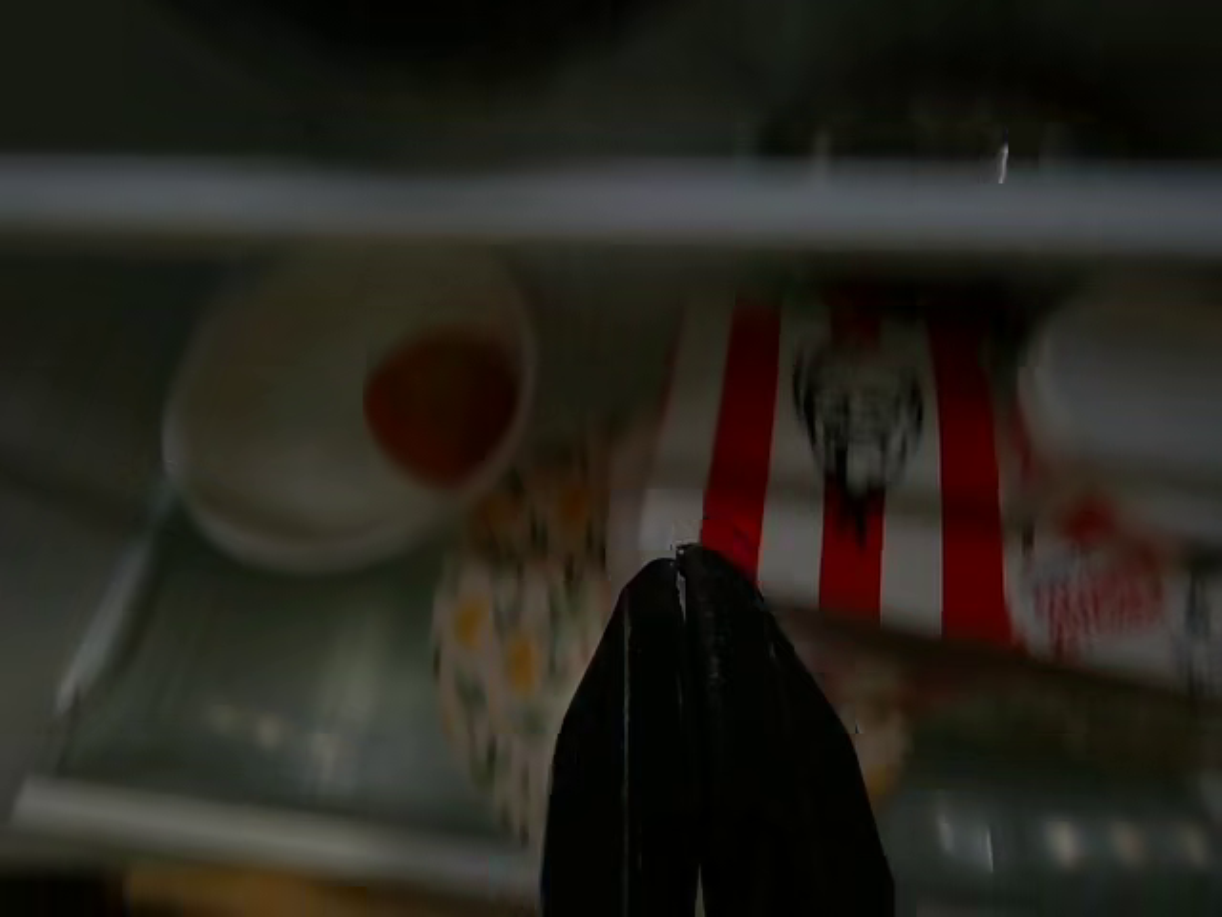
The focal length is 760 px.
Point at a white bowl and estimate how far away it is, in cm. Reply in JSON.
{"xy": [277, 467], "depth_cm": 27.2}
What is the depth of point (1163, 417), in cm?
14.1
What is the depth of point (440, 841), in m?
0.231
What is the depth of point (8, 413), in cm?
23.8
